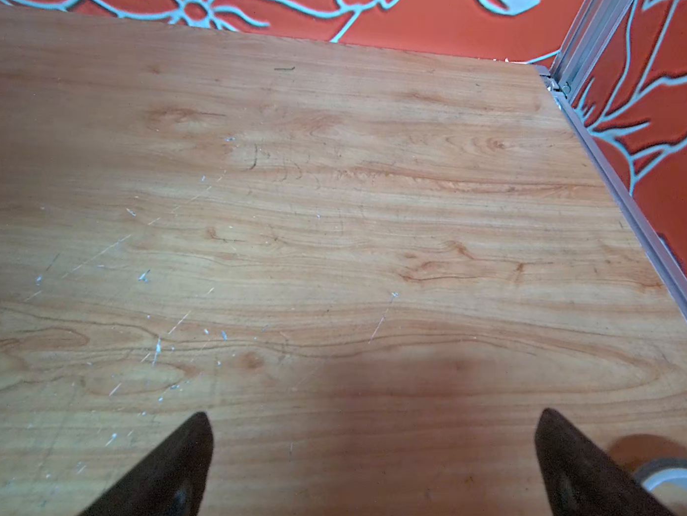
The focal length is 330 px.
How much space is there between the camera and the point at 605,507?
0.221 feet

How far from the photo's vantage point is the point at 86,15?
0.366m

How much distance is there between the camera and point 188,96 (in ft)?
0.973

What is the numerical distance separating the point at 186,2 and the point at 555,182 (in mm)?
436

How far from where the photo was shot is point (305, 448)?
0.154 m

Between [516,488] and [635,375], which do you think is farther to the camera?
[635,375]

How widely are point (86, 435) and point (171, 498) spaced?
100 millimetres

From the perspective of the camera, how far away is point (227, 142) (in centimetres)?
26.6

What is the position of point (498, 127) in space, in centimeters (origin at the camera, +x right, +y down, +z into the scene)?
(14.9, -11.6, 29.7)

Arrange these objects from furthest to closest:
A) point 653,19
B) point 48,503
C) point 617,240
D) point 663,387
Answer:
1. point 653,19
2. point 617,240
3. point 663,387
4. point 48,503

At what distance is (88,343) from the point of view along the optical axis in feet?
0.584

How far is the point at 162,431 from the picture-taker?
0.158m

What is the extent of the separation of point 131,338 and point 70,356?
0.082ft

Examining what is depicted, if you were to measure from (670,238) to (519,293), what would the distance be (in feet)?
0.711

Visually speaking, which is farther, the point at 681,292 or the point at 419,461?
the point at 681,292

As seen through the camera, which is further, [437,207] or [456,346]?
[437,207]

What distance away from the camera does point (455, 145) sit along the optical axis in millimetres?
279

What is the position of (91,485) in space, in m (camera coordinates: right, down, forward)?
(-0.098, 0.083, 0.147)

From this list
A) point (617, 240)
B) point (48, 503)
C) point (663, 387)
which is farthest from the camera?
point (617, 240)

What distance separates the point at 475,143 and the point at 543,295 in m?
0.144

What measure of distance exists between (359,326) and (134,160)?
197mm

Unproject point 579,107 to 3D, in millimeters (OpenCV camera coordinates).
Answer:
(313, -185, 400)

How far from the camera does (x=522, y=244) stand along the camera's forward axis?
0.222 m
